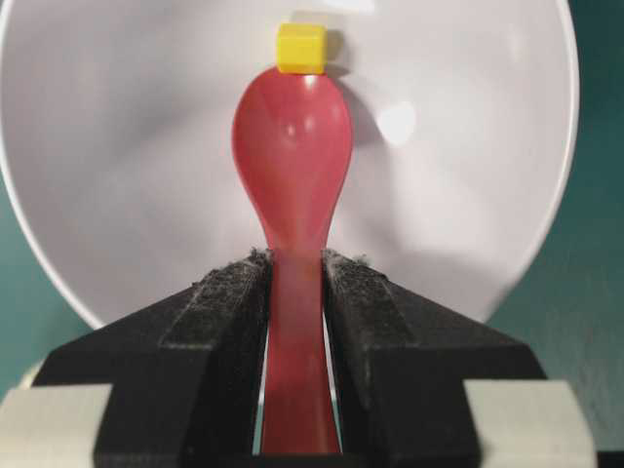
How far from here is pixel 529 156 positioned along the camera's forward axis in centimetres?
16.2

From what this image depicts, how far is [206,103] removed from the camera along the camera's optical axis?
21.8 centimetres

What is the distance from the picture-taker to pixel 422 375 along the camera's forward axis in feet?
0.260

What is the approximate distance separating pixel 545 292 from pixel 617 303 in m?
0.025

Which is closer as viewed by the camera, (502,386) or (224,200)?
(502,386)

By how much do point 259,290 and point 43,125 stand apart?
0.099 meters

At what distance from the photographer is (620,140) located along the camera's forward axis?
8.57 inches

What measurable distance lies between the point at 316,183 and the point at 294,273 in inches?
1.27

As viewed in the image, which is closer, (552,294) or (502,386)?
(502,386)

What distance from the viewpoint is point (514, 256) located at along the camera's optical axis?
0.527 feet

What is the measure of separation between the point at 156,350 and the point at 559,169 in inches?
4.39

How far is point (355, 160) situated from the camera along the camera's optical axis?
21.2 cm

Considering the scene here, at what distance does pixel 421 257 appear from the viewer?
7.40 inches

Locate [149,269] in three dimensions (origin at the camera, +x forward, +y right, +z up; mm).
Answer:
(202, -50, -8)

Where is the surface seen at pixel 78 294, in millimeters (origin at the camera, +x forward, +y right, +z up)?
(181, -66, -15)

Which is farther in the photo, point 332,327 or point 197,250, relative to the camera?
point 197,250

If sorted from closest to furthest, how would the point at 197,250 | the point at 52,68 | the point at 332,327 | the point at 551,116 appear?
the point at 332,327, the point at 551,116, the point at 52,68, the point at 197,250

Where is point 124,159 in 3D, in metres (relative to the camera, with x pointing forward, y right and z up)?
(0.207, -0.060, 0.027)

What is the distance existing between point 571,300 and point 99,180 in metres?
0.167

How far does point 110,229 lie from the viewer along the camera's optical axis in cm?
19.9

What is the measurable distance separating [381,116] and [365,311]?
0.116 meters

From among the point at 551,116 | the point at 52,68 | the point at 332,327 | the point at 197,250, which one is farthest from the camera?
the point at 197,250

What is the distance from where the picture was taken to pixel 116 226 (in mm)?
201
